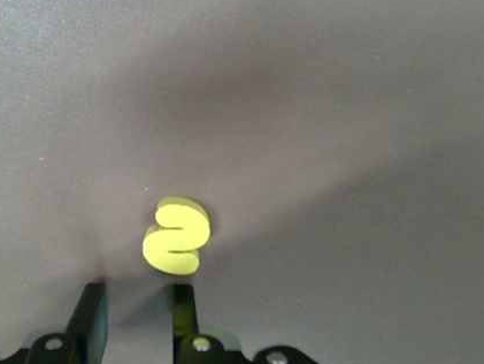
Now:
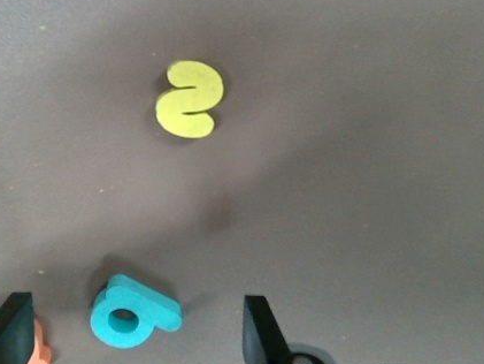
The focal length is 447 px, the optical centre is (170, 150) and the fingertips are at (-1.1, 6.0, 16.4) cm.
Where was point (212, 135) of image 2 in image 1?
[197, 271]
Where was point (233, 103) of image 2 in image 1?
[222, 240]
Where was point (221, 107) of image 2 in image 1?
[208, 246]
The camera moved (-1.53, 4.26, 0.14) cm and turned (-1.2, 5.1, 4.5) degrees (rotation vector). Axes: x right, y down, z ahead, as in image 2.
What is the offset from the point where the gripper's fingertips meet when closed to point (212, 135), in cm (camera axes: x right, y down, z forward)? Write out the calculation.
In image 1: (197, 271)
Lens distortion: small
Without the rotation = (197, 271) rotated by (1.2, -5.1, -4.5) degrees = (166, 260)
Disparity in y = 260 - 135 = 125 px
Pixels from centre = 260 - 150 = 110 px
Depth = (focal length × move down - pixels from centre × move ahead) / disparity = (447 × 4.26 - 110 × 0.14) / 125 = (1904.22 - 15.4) / 125 = 1888.82 / 125 = 15.1 cm
Right of the camera = (x - centre x) × depth / focal length = (212 - 170) × 15.1 / 447 = 1.4 cm
Down from the camera = (y - centre y) × depth / focal length = (135 - 150) × 15.1 / 447 = -0.5 cm
From the fingertips = (right, down, depth) - fingertips = (1.4, -0.5, 15.1) - (-1.1, 6.0, 16.4) = (2.5, -6.5, -1.3) cm
Between the fingers? no
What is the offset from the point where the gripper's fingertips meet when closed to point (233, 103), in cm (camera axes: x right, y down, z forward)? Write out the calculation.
In image 1: (222, 240)
Lens distortion: small
Without the rotation = (222, 240) rotated by (1.2, -5.1, -4.5) degrees = (188, 227)
Disparity in y = 227 - 103 = 124 px
Pixels from centre = 227 - 150 = 77 px
Depth = (focal length × move down - pixels from centre × move ahead) / disparity = (447 × 4.26 - 77 × 0.14) / 124 = (1904.22 - 10.78) / 124 = 1893.44 / 124 = 15.3 cm
Right of the camera = (x - centre x) × depth / focal length = (233 - 170) × 15.3 / 447 = 2.2 cm
Down from the camera = (y - centre y) × depth / focal length = (103 - 150) × 15.3 / 447 = -1.6 cm
From the fingertips = (right, down, depth) - fingertips = (2.2, -1.6, 15.3) - (-1.1, 6.0, 16.4) = (3.3, -7.6, -1.1) cm
Between the fingers? no
